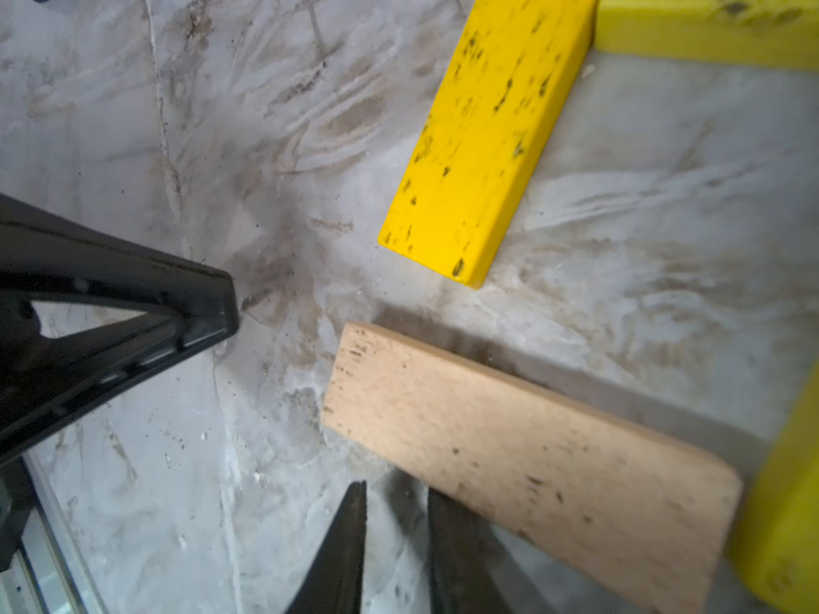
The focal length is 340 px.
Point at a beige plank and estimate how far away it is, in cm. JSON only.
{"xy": [622, 500], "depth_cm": 6.6}
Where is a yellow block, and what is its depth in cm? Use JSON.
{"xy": [523, 45], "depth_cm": 8.3}
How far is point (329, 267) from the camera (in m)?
0.121
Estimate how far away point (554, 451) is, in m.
0.072
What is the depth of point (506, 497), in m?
0.076
